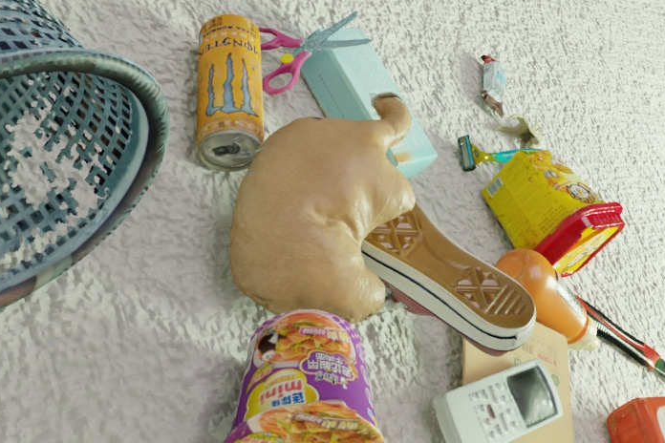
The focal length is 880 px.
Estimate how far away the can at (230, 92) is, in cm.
78.6
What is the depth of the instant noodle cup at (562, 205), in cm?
99.5
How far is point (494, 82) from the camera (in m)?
1.162
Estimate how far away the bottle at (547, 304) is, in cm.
92.6
